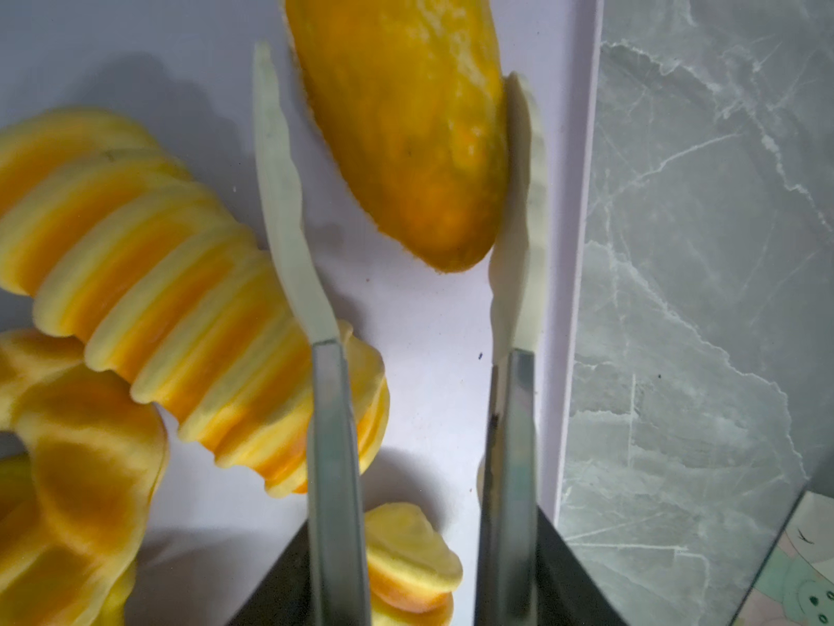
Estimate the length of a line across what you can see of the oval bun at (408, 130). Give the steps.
Physical size ≈ 5.5 cm
Edge pixels: (326, 143), (506, 115)
Apparent size = √((506 - 326)² + (143 - 115)²) = 182 px
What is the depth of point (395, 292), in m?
0.152
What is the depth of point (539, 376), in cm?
16.8
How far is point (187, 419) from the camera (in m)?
0.113
